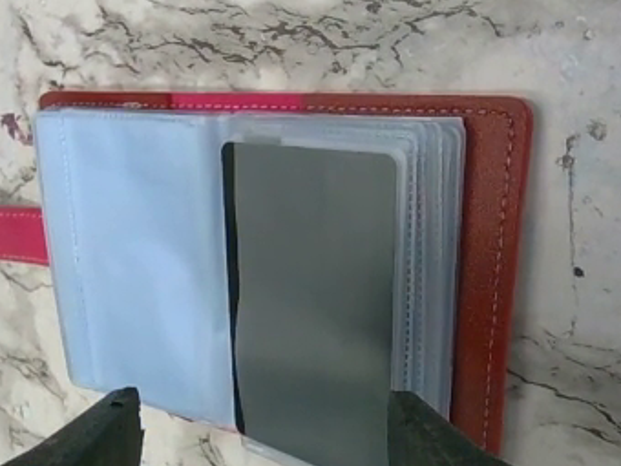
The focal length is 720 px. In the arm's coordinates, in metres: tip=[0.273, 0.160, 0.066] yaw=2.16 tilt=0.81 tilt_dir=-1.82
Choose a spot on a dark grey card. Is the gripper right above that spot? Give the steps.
Dark grey card: pixel (311, 211)
Going straight down, the gripper lands at: (354, 353)
Offset right in the picture ~ -0.012 m
Offset up in the picture ~ 0.034 m
Picture right, in the arm's axes = (cos(yaw), sin(yaw)) = (cos(2.16), sin(2.16)) = (-0.556, 0.831)
Picture up, in the arm's axes = (-sin(yaw), cos(yaw)) = (-0.831, -0.556)
Move = offset right * picture right + offset up * picture up = -0.012 * (-0.556, 0.831) + 0.034 * (-0.831, -0.556) = (-0.022, -0.029) m
New position = tip + move = (0.273, 0.160) + (-0.022, -0.029) = (0.251, 0.131) m
Length of the move = sqrt((-0.022)**2 + (-0.029)**2) = 0.036 m
Lined up (within 0.02 m)? 0.036 >= 0.02, so no
